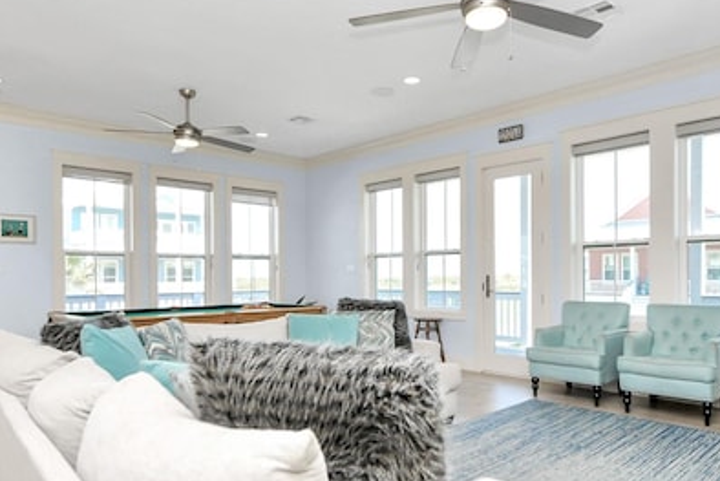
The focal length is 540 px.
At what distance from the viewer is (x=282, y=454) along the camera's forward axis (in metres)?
0.88

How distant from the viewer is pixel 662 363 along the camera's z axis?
3847mm

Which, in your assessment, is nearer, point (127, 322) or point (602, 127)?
point (127, 322)

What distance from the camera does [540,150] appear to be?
5426 millimetres

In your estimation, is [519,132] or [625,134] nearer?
[625,134]

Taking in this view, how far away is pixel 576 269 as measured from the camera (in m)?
5.10

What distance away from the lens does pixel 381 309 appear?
435 cm

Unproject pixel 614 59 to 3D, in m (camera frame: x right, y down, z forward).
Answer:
(2.10, -1.48, 4.40)

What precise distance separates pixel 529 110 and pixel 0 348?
190 inches

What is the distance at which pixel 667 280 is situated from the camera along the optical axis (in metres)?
4.41

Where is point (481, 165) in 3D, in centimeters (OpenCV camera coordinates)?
(137, -82, 599)

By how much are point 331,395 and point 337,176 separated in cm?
683

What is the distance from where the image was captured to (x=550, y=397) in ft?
14.8

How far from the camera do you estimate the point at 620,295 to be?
4813 mm

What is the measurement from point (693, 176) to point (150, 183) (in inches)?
232

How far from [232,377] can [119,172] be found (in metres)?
5.96

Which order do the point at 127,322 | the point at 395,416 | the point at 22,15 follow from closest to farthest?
the point at 395,416 → the point at 127,322 → the point at 22,15

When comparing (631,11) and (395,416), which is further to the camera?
(631,11)

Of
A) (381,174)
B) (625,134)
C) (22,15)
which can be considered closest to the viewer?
(22,15)

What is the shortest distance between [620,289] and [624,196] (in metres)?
0.86

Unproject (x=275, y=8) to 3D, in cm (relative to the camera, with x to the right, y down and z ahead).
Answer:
(-54, -151, 375)

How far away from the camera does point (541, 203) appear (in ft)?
17.7

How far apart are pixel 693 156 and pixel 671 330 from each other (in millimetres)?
1478
